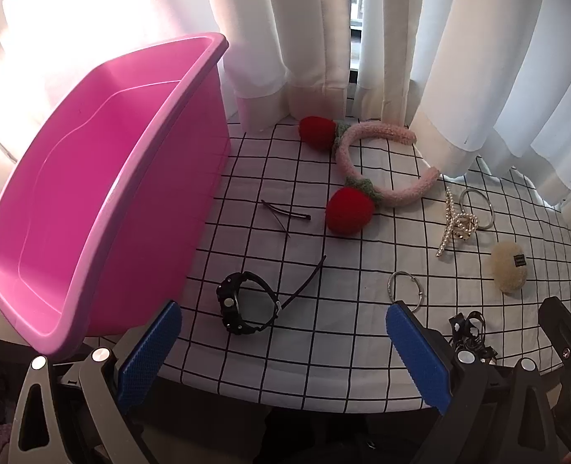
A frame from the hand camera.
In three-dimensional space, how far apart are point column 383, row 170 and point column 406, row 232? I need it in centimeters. 10.2
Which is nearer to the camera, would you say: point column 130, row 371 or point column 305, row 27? point column 130, row 371
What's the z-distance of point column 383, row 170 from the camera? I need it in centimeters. 35.5
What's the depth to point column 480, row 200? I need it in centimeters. 32.9
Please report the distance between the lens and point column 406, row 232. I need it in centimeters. 31.4
